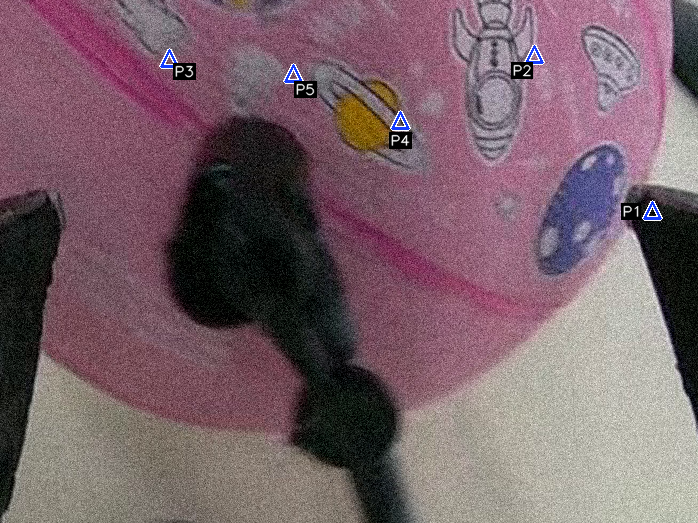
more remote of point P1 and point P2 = point P2
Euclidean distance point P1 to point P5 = 5 centimeters
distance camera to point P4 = 13 centimeters
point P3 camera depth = 12 centimeters
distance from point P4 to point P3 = 4 centimeters
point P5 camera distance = 12 centimeters
